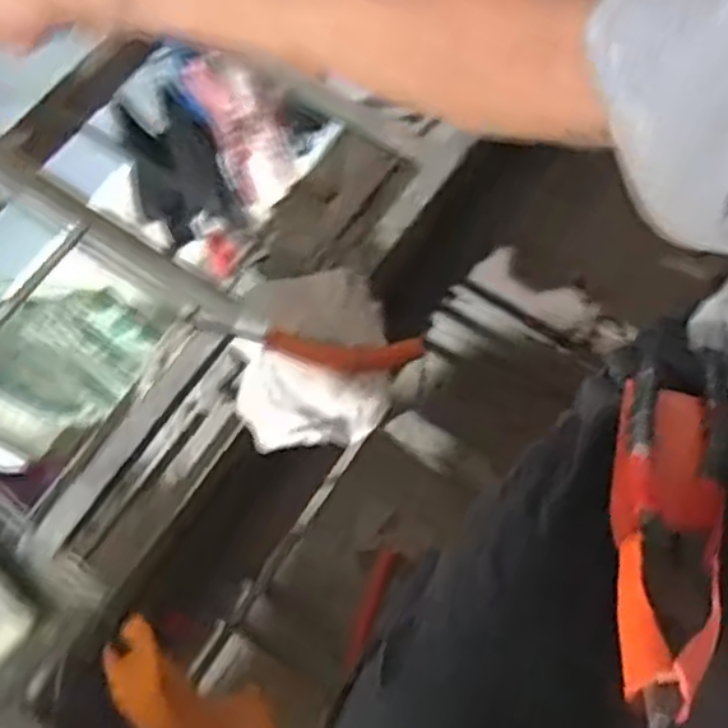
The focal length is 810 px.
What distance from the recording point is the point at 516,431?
1.05m

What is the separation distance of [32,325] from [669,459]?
1.25 metres

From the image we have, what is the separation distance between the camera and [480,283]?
1137 millimetres

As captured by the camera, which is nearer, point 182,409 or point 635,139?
point 635,139

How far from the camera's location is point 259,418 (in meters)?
0.75

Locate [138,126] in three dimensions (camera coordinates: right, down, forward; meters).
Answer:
(-0.452, -0.483, 1.635)

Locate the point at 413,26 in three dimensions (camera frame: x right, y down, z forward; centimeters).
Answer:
(2.5, -16.6, 38.6)

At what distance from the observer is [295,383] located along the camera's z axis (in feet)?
2.46

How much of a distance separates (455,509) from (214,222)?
1.09 metres

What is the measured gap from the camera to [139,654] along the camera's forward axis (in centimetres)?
62.1

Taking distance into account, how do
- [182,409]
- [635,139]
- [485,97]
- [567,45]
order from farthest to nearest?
[182,409], [485,97], [567,45], [635,139]

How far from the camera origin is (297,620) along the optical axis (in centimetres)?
97.4

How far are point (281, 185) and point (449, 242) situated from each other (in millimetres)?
786

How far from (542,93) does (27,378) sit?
146.4 cm

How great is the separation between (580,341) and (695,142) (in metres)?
0.82

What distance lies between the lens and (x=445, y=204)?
112.6cm

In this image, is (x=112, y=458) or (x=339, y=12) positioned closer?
(x=339, y=12)

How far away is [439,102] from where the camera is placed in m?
0.41

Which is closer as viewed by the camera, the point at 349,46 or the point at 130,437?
the point at 349,46

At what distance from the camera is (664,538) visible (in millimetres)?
360

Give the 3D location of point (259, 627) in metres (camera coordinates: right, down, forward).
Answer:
(-0.118, 0.300, 0.971)

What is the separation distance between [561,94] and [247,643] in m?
0.77

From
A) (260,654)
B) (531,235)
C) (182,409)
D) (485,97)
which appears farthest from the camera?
(531,235)
